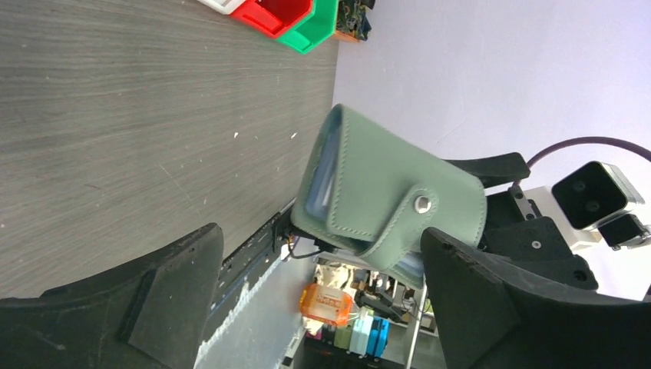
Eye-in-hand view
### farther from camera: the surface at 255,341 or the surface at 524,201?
Between the surface at 255,341 and the surface at 524,201, the one lying at greater depth is the surface at 255,341.

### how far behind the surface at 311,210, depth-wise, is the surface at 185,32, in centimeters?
With the surface at 311,210 set to zero depth, the surface at 185,32 sits at 15.6 cm.

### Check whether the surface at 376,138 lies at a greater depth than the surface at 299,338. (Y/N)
N

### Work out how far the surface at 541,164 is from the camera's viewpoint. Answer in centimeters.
The depth of the surface at 541,164 is 87.1 cm.

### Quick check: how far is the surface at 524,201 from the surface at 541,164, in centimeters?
A string stretched from the surface at 524,201 to the surface at 541,164 would measure 73.7 cm.

